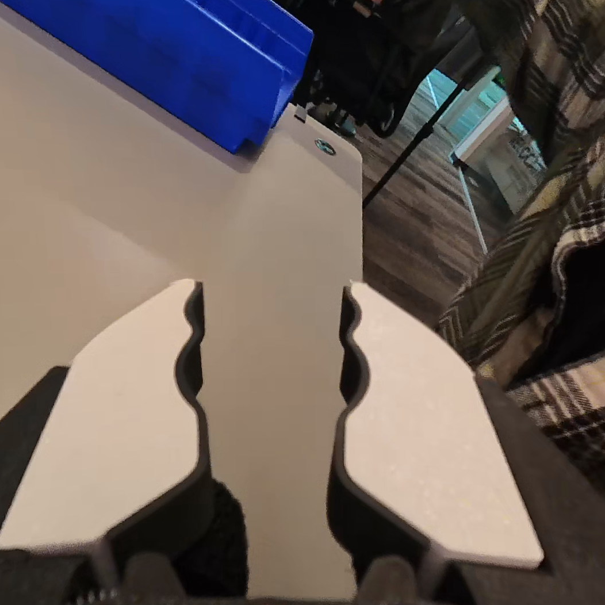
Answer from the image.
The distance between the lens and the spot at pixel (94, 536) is 2 inches.
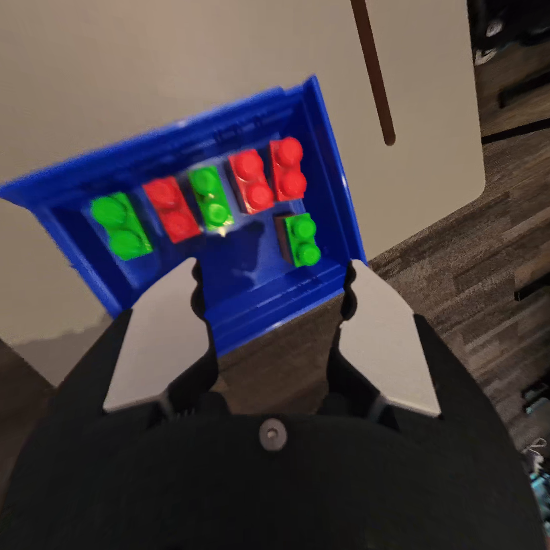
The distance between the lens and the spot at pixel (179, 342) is 3 inches.
